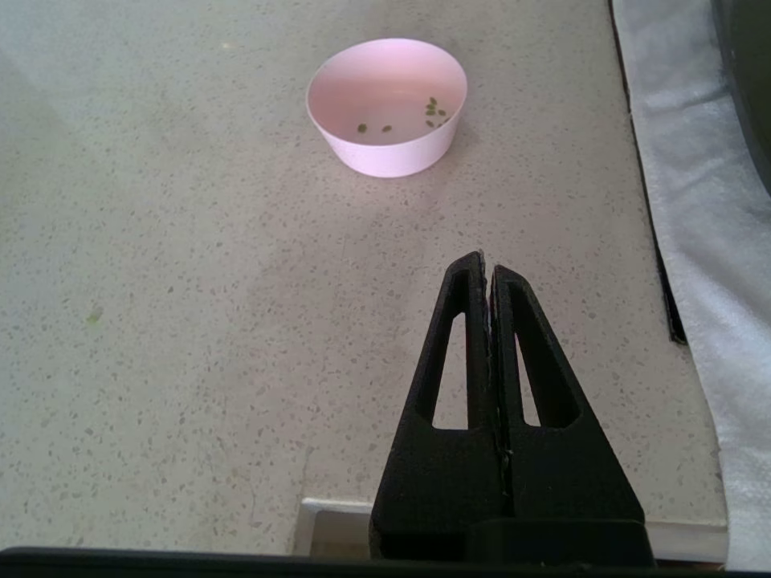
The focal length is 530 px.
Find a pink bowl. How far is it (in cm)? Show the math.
Position in the image: (386, 105)
Edges: (310, 81), (456, 127)
Span in pixels = √((456 - 310)² + (127 - 81)²) = 153 px
Actual span ≈ 12.2 cm
Depth = focal length · actual span / span in pixels = 530 · 12.2 / 153 = 42.3 cm
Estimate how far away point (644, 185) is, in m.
0.406
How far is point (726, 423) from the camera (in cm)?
30.5
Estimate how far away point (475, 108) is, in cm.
45.6
